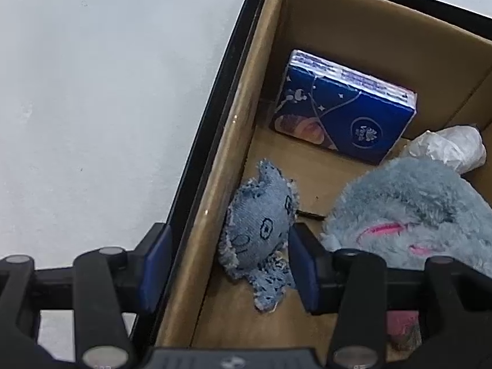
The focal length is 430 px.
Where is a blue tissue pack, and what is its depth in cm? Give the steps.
Pixel: (343, 115)
Opposite edges: (281, 88), (403, 131)
Span in pixels = √((403 − 281)² + (131 − 88)²) = 129 px
Real span ≈ 6.9 cm
Depth = focal length × real span ÷ span in pixels = 430 × 6.9 ÷ 129 = 23.0 cm
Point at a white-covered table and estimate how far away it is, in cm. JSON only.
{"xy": [7, 35], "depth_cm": 31.0}
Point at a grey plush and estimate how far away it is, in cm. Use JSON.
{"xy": [426, 207], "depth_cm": 16.8}
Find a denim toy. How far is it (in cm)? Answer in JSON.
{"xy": [257, 225], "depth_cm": 18.2}
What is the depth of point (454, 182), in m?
0.167
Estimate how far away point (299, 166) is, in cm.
23.8
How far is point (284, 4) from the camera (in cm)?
20.1
